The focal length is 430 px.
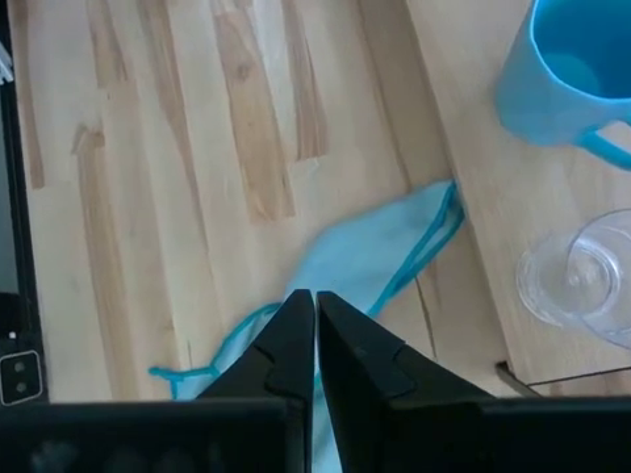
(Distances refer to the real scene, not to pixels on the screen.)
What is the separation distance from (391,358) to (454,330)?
0.310 metres

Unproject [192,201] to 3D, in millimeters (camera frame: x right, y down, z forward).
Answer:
(-117, -33, 400)

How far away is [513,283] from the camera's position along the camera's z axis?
1.035 ft

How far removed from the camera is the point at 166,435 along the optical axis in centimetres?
3.5

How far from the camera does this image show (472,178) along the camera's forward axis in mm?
327

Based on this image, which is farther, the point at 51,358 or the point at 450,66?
the point at 51,358

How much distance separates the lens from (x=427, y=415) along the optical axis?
1.89 inches

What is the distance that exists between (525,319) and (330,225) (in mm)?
166

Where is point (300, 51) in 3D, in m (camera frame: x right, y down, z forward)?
(-0.015, -0.175, 0.404)

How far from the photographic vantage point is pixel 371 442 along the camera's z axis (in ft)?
0.218

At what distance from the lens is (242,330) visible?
0.370m

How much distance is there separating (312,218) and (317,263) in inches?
1.84

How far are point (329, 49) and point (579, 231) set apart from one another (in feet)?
0.848

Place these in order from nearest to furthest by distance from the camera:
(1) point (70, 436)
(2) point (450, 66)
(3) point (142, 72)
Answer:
1. (1) point (70, 436)
2. (2) point (450, 66)
3. (3) point (142, 72)

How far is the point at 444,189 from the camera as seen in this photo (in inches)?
14.21

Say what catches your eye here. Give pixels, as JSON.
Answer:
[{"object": "clear glass cup", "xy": [607, 284]}]

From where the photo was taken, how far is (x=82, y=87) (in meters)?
0.430

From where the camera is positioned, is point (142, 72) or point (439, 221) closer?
point (439, 221)
